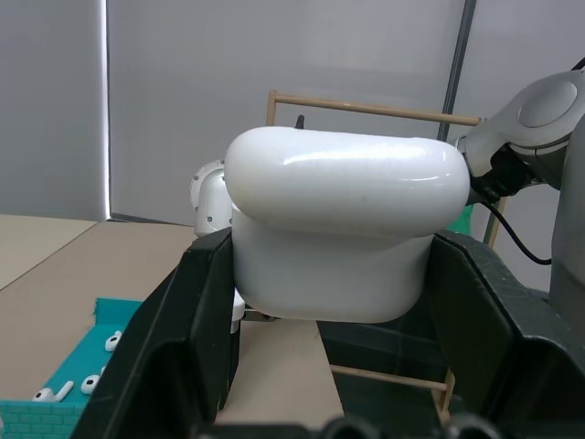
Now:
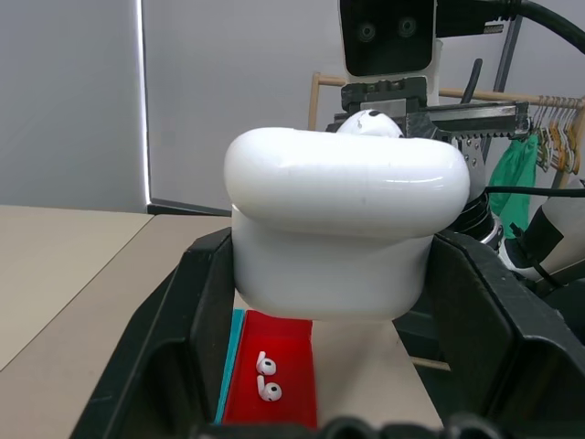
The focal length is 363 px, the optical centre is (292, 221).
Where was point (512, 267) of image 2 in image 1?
hidden
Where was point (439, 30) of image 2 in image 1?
moved
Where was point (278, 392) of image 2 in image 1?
hidden
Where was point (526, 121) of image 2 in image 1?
moved
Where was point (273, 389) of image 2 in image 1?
hidden
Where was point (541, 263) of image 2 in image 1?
hidden
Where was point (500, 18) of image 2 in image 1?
moved
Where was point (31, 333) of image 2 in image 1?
out of view
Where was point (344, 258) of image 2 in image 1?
moved
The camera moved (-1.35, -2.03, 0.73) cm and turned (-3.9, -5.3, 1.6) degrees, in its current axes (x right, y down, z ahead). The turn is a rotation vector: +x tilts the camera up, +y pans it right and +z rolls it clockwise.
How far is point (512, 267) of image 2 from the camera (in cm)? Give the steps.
Same point in image 1: hidden, so can't triangulate
Estimated depth ≈ 31.6 cm
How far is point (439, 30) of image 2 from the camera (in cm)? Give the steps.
Same point in image 1: it moved, so can't triangulate
Estimated depth ≈ 14.8 cm
